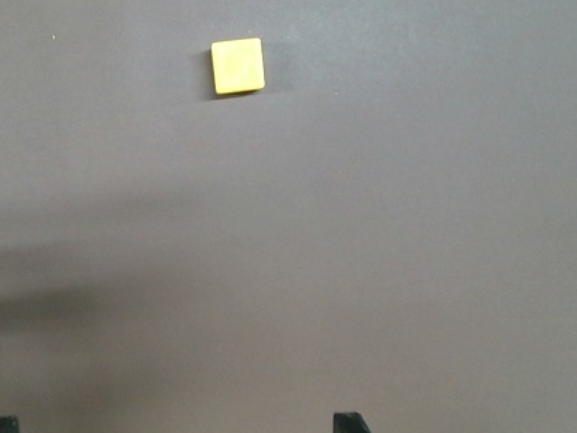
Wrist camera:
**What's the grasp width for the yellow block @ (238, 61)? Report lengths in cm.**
Approximately 5.0 cm.

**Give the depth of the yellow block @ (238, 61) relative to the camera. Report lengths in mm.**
Approximately 533 mm.

